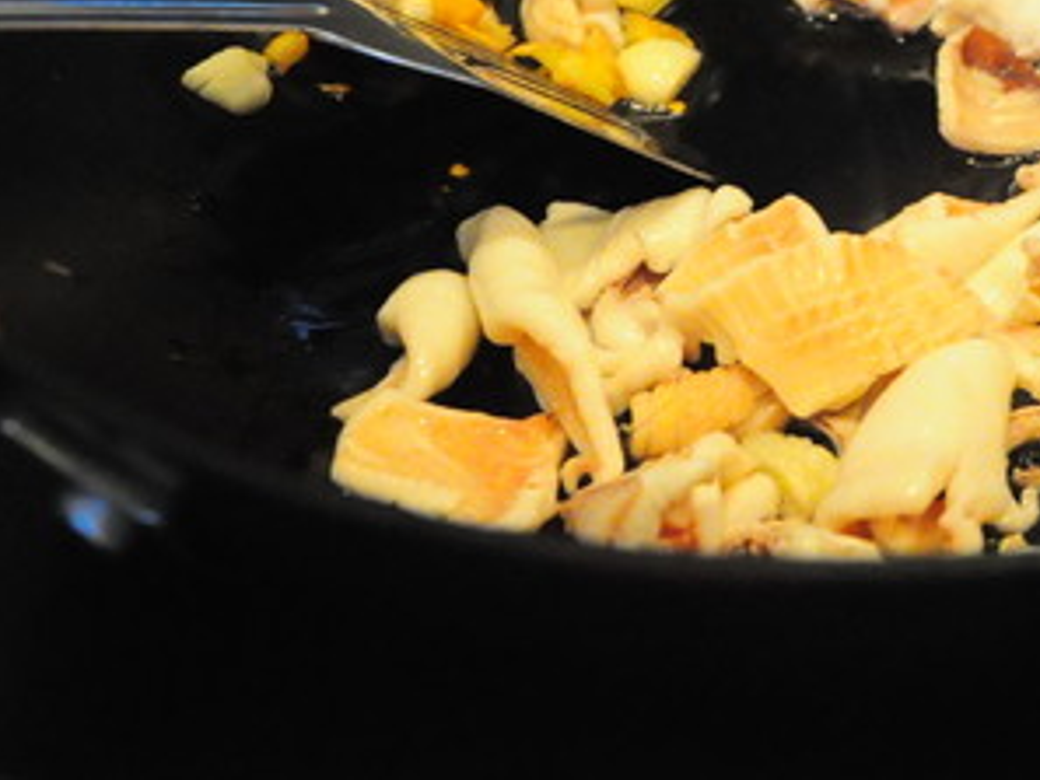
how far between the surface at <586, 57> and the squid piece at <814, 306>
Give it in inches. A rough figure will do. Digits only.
3
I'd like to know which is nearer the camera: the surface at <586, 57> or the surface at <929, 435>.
surface at <929, 435>
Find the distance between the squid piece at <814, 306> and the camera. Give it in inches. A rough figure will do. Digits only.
20
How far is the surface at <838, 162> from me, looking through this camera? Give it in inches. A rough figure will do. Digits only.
22
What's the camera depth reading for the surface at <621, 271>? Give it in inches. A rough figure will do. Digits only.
21
